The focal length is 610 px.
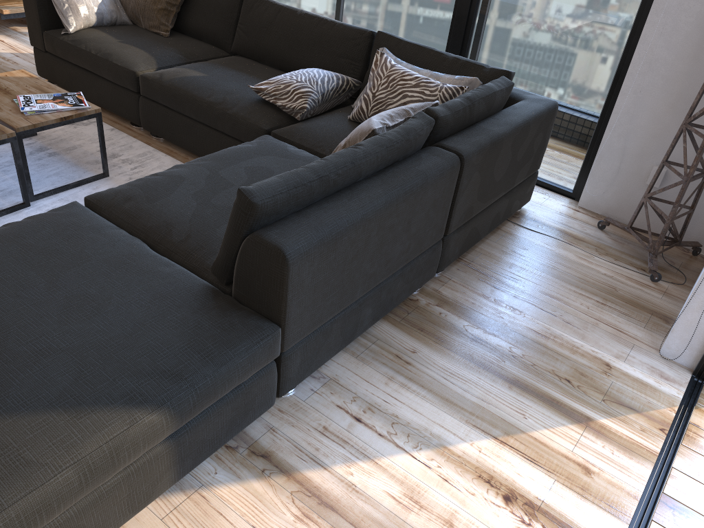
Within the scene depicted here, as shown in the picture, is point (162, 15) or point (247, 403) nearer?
point (247, 403)

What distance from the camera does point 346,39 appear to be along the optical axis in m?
3.25

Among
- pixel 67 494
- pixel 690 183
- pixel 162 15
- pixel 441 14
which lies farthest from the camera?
pixel 162 15

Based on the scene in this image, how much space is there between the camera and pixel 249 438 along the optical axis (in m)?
1.81

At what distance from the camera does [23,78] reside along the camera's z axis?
2.98 metres

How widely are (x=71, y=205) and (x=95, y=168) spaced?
1030 millimetres

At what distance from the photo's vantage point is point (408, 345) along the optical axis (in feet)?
7.34

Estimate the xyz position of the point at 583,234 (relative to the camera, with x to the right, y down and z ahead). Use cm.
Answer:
(117, -20, 309)

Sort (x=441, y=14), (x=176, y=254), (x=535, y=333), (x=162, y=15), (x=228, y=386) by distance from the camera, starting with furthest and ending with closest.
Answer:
(x=162, y=15) > (x=441, y=14) > (x=535, y=333) > (x=176, y=254) > (x=228, y=386)

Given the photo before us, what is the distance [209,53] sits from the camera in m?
3.68

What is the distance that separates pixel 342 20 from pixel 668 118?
205 centimetres

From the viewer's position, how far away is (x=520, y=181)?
2959 millimetres

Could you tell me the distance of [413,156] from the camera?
2.20 m

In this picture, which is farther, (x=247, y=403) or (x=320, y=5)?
(x=320, y=5)

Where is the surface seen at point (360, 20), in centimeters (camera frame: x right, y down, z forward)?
(5, -158, 381)

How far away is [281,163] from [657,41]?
1835mm

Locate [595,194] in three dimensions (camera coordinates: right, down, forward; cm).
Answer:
(131, -42, 327)

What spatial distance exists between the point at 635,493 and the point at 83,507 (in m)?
1.51

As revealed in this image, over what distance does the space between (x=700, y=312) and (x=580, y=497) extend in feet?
2.94

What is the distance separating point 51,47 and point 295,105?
1.78m

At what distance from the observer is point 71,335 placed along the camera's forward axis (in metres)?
1.54

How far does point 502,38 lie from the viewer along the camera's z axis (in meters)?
3.32

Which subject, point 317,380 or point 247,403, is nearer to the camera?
point 247,403
